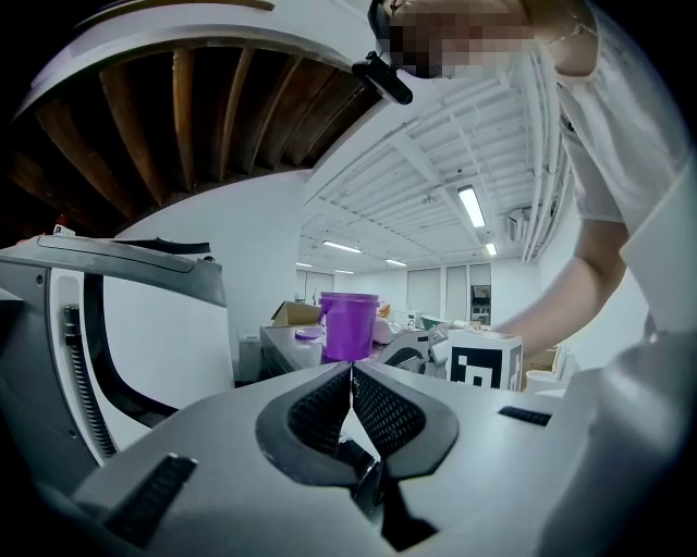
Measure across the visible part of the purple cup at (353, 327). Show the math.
Physical size: about 12.2 cm
Endpoints: (325, 327), (373, 327)
Size in pixels = 373 - 325 = 48 px
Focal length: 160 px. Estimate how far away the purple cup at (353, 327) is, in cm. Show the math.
Depth = focal length * physical size / size in pixels = 160 * 12.2 / 48 = 40.7 cm
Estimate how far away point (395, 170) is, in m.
1.94
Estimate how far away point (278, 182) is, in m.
1.49
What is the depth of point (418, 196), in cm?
245.0
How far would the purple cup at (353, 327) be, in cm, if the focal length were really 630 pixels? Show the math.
Depth = focal length * physical size / size in pixels = 630 * 12.2 / 48 = 160.1 cm
